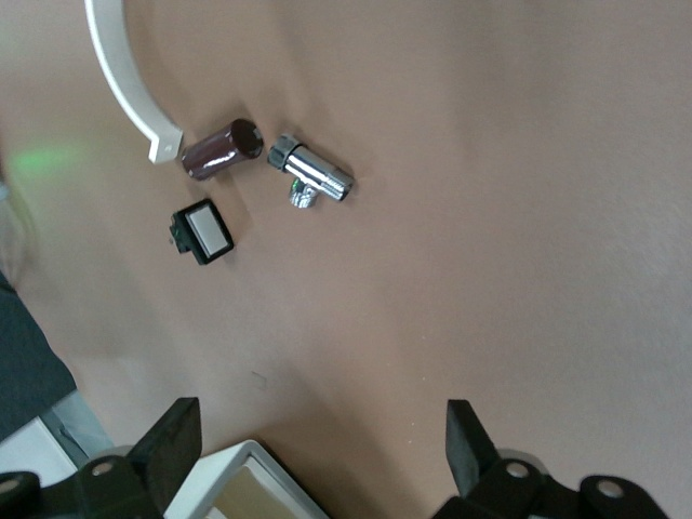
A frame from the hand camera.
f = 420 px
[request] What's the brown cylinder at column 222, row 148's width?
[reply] Measured across, the brown cylinder at column 222, row 148 comes to 2.4 cm.
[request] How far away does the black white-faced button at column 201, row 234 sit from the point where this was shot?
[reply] In this image, the depth of the black white-faced button at column 201, row 234 is roughly 35.3 cm.
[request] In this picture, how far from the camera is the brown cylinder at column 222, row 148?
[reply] Seen from the camera, the brown cylinder at column 222, row 148 lies at a depth of 29.2 cm.
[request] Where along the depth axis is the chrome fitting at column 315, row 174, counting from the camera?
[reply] Relative to the camera, the chrome fitting at column 315, row 174 sits at a depth of 27.8 cm.
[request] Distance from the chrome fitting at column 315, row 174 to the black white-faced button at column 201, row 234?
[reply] The black white-faced button at column 201, row 234 and the chrome fitting at column 315, row 174 sit about 13.1 cm from each other.
